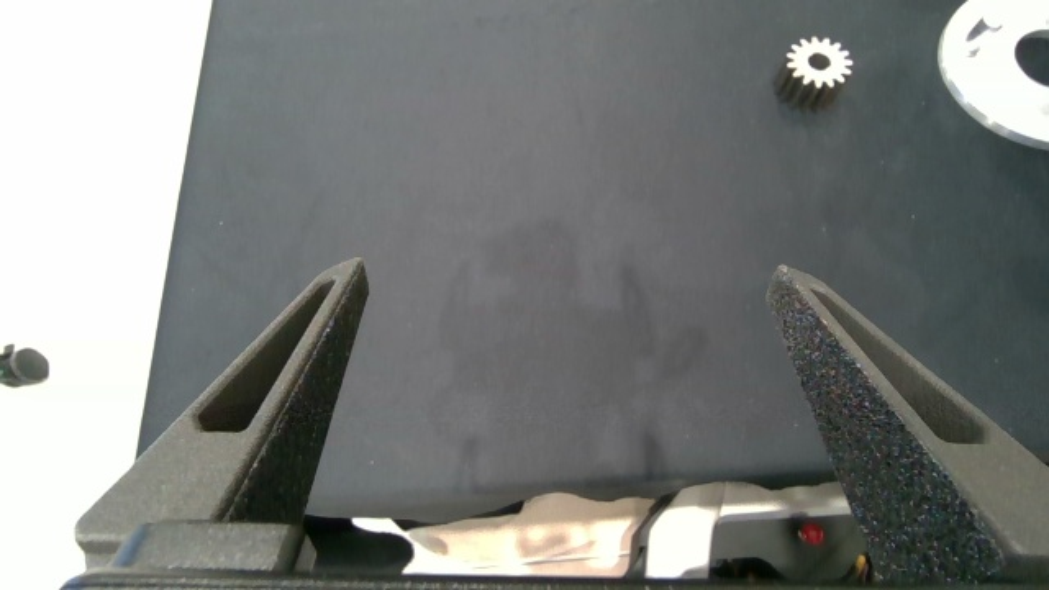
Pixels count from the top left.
Can I get the width of the gear? Give it in cm.
Answer:
About 4.1 cm across.
